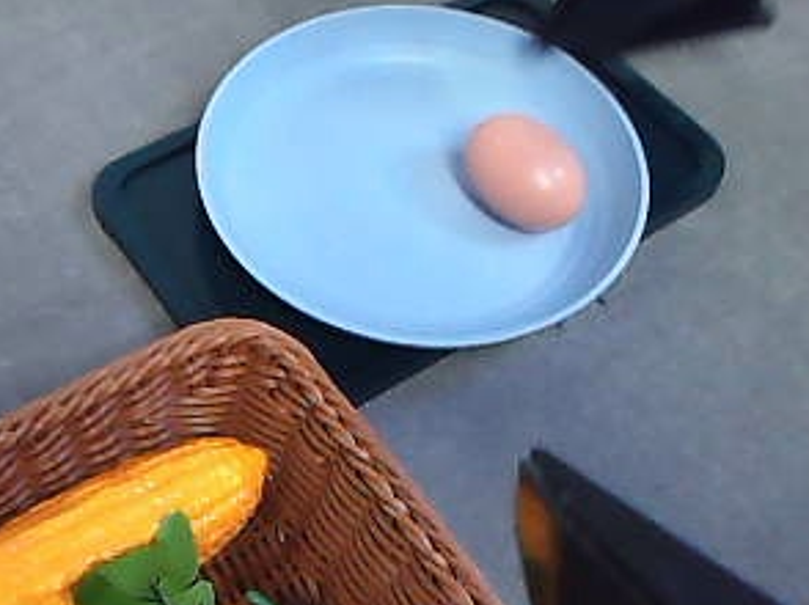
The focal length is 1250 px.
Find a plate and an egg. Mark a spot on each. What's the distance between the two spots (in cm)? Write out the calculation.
Plate: pixel (337, 127), depth ≈ 61.6 cm
Egg: pixel (526, 174), depth ≈ 57.2 cm
Offset in the image plane ≈ 8.6 cm
Depth offset = 61.6 − 57.2 = 4.4 cm
Distance = √(offset in the image plane² + depth offset²) = √(8.6² + 4.4²) = 9.7 cm
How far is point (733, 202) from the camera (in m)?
0.595
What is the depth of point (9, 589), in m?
0.412
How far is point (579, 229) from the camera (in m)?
0.575
